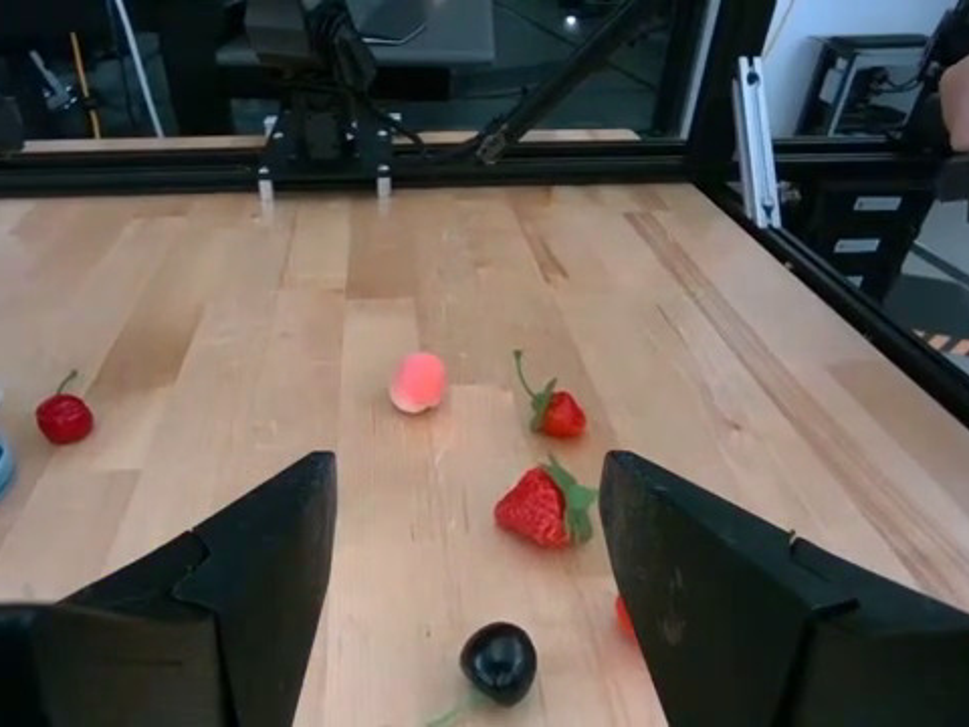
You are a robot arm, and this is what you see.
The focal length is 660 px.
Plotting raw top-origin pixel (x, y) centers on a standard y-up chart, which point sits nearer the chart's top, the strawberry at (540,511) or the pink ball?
the strawberry
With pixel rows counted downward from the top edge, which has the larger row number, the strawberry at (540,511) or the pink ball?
the strawberry
